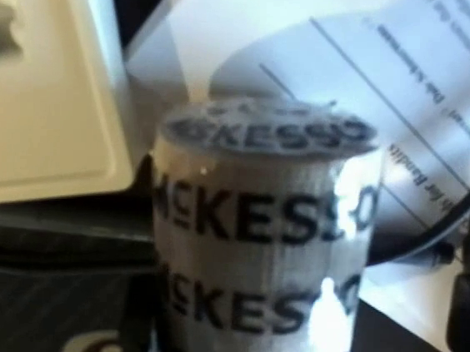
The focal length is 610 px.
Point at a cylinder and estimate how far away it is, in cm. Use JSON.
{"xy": [265, 164], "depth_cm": 11.1}
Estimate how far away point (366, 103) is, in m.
0.15
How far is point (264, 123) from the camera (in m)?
0.13
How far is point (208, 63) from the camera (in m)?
0.15
